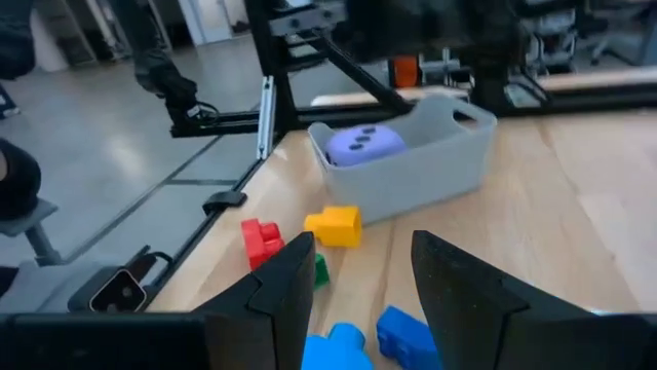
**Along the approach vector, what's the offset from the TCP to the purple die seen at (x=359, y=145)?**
About 0.258m.

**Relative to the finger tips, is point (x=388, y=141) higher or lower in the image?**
Higher.

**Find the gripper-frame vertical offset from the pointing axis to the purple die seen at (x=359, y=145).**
Down 0.029m.

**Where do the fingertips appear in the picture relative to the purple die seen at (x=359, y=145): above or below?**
Below.

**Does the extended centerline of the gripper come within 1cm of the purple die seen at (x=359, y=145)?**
No.

